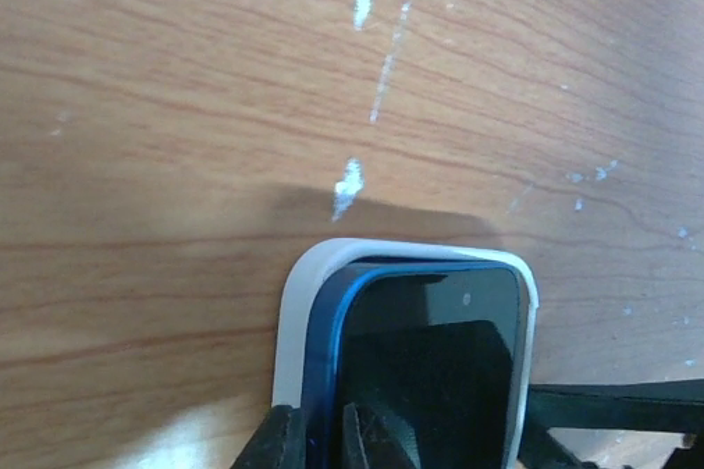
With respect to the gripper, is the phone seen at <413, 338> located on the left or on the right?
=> right
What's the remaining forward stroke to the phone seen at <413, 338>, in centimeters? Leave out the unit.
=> 1.9
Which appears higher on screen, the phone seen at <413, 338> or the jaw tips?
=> the phone seen at <413, 338>
